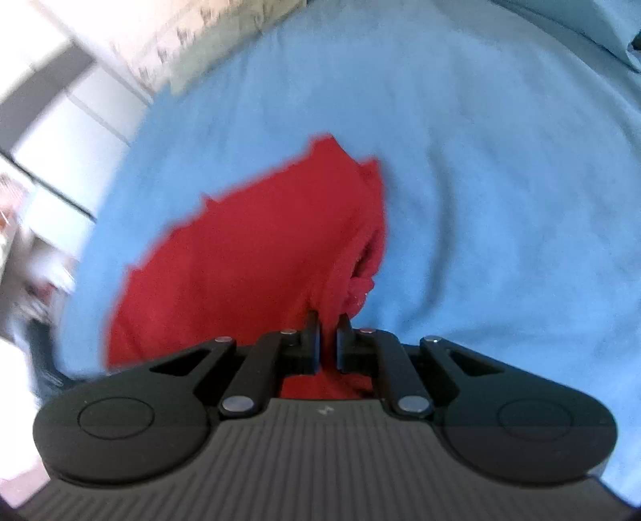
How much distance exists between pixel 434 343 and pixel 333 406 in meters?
0.04

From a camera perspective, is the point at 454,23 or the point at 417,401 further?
the point at 454,23

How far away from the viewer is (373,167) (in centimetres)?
25.1

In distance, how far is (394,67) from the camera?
0.33m

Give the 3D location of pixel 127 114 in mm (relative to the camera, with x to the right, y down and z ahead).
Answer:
(-1053, -746, 1210)

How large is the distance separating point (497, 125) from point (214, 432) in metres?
0.28

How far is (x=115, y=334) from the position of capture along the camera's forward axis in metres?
0.33

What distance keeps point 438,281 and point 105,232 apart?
86.6 centimetres

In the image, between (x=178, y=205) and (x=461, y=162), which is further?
(x=178, y=205)

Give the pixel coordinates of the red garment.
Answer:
(256, 259)

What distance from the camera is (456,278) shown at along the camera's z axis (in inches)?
7.22

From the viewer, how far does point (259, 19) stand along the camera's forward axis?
708 millimetres

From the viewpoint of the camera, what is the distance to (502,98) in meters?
0.21

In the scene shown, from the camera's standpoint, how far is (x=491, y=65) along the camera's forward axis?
233 mm

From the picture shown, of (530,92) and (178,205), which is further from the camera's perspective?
(178,205)

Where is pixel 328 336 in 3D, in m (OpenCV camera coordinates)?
(0.002, 0.036, 0.126)

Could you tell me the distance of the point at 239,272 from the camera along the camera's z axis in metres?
0.25

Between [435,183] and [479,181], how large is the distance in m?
0.04
